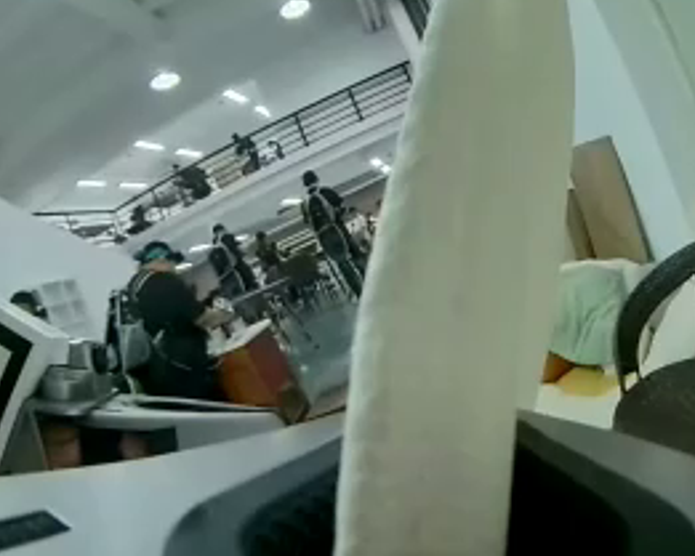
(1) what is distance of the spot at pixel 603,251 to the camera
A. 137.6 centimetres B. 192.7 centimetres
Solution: B.
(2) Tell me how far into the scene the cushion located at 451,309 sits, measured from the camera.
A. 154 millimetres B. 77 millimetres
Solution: B.
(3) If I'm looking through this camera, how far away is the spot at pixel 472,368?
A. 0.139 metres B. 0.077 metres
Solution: B.
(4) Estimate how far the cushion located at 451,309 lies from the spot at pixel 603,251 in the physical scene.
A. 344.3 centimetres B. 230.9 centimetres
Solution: B.
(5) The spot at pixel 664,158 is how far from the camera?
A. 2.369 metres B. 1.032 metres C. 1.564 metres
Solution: B.
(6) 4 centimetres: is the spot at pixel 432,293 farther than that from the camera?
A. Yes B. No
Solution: A.
